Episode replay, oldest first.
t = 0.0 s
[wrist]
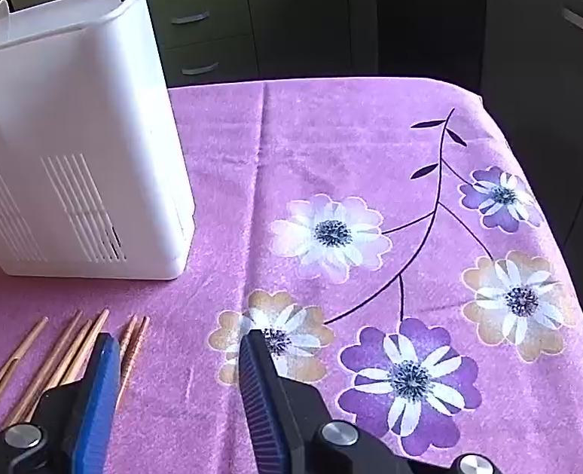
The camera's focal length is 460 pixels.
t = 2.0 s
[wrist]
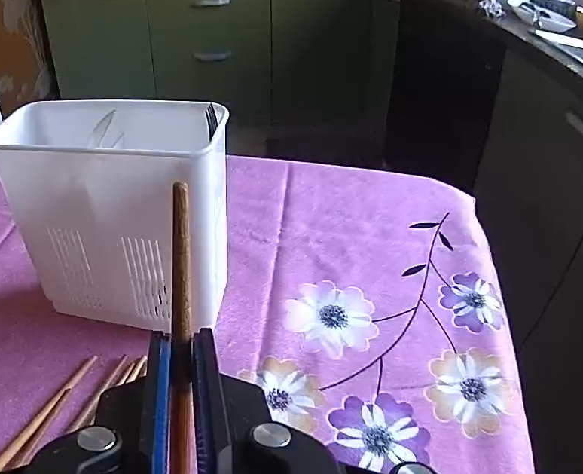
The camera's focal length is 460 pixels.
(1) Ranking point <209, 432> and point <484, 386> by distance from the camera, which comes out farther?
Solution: It would be point <484, 386>.
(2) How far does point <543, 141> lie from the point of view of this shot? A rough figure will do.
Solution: The depth is 86 centimetres.
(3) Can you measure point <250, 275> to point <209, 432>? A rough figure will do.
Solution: ~30 centimetres
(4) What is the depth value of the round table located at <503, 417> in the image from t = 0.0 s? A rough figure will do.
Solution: The camera is 19 centimetres from the round table located at <503, 417> in the image from t = 0.0 s.
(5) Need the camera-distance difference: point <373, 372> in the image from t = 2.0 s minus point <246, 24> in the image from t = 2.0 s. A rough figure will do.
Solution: Just about -133 centimetres.
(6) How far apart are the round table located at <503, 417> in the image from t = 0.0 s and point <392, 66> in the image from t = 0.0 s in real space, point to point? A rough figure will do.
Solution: It's about 148 centimetres.
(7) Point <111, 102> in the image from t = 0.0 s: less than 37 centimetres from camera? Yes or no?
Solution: Yes
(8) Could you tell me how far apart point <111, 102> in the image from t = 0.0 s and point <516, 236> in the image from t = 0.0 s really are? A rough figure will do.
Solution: About 25 centimetres apart.
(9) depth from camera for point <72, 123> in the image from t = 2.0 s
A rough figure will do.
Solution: Maybe 28 centimetres.
